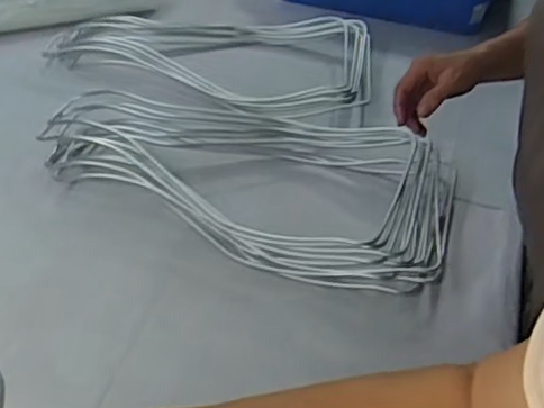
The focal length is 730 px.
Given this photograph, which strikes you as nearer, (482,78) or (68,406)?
(68,406)

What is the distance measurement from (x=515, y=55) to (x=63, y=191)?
61.1 centimetres

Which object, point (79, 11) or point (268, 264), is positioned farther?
point (79, 11)

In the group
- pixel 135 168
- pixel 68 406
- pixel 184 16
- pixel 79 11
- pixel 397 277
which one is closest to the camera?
pixel 68 406

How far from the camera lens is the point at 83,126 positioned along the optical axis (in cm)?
101.4

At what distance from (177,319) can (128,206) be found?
0.600 feet

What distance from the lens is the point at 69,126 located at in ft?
3.35

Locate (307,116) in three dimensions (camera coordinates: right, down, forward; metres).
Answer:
(0.055, -0.136, 1.124)

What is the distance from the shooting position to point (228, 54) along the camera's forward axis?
133.9cm

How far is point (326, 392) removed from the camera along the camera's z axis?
1.218ft

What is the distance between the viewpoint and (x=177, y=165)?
103.3 centimetres

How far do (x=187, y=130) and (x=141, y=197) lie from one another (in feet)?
0.45

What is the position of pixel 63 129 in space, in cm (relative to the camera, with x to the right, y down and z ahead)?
(-29.4, -10.5, 102.3)

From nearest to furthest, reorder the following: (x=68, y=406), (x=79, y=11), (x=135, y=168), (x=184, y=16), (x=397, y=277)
(x=68, y=406) → (x=397, y=277) → (x=135, y=168) → (x=79, y=11) → (x=184, y=16)

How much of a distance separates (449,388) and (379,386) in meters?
0.04

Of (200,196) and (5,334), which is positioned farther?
(200,196)

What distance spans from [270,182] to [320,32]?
438 mm

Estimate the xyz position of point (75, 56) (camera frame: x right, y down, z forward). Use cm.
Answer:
(-33.3, -25.0, 122.6)

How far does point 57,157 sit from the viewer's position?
39.49 inches

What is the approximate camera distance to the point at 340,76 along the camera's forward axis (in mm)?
1304

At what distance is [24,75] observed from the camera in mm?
1204

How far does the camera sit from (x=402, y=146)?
3.488ft

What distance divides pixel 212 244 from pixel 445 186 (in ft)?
1.14
